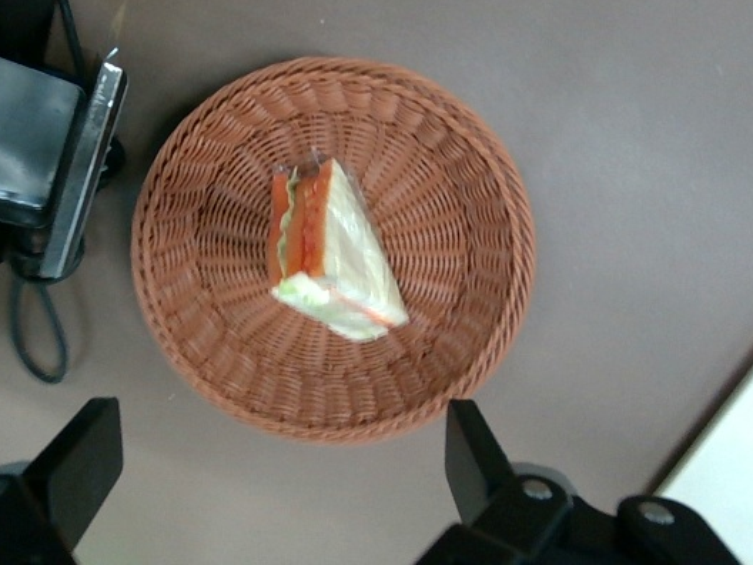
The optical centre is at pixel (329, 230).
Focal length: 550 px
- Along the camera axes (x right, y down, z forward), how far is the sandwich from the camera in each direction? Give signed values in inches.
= [0.1, 0.6, 13.2]
